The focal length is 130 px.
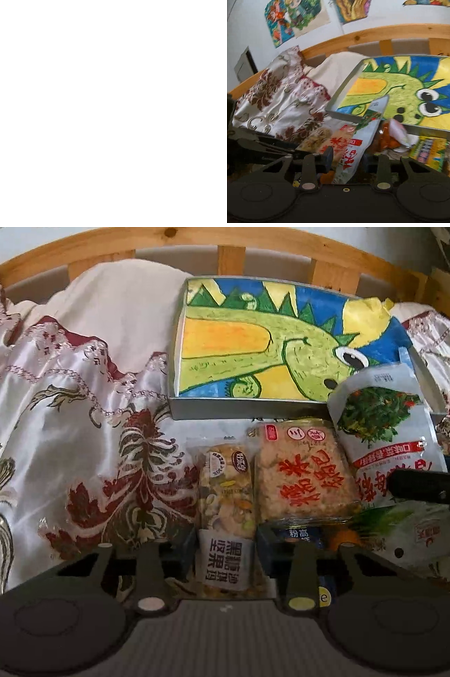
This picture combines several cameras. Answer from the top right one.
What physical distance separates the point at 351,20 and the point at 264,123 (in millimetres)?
551

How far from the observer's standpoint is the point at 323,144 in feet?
0.800

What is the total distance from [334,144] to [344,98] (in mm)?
183

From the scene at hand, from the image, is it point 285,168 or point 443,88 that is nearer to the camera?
point 285,168

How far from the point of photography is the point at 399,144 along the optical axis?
0.186 meters

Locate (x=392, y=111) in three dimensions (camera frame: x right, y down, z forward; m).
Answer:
(0.117, 0.000, 0.264)

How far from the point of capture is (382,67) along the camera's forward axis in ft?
1.277

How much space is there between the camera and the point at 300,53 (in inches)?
23.54

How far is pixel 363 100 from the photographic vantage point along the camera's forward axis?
338mm

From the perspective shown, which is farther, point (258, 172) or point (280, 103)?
point (280, 103)

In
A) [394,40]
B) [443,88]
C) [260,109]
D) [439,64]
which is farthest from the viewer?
[260,109]

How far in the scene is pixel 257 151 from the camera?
0.135 metres

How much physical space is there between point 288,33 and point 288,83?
16.80 inches

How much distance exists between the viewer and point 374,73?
0.395 m

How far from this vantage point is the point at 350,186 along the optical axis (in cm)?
5.5

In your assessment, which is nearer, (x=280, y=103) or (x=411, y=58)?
(x=411, y=58)

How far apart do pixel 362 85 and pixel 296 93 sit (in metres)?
0.227

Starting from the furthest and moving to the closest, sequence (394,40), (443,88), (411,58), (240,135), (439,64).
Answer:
1. (394,40)
2. (411,58)
3. (439,64)
4. (443,88)
5. (240,135)

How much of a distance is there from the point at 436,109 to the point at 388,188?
23.7 centimetres

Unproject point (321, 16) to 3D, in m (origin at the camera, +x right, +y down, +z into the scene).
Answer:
(-0.091, -0.473, 0.505)

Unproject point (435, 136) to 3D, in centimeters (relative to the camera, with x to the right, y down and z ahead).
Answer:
(16.0, 3.8, 16.4)

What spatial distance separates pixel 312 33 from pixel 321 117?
50.3 centimetres

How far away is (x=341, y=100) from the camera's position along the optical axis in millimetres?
380
